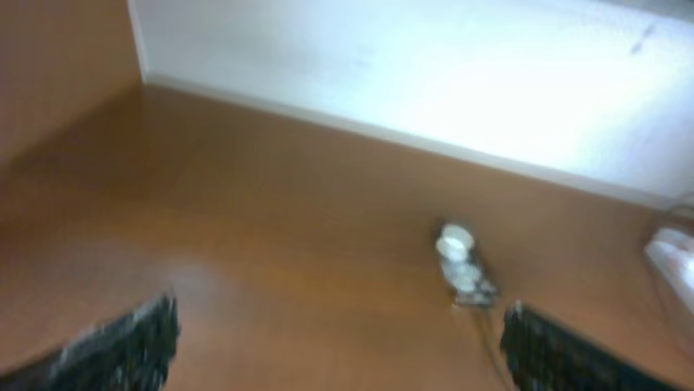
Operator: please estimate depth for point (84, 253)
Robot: approx. 45.1 cm
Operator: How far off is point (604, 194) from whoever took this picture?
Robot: approx. 83.4 cm
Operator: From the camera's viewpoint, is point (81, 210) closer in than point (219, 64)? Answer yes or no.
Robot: yes
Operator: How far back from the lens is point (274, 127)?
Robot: approx. 76.8 cm
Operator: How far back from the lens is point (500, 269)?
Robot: approx. 57.7 cm
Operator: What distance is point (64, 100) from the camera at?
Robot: approx. 63.6 cm
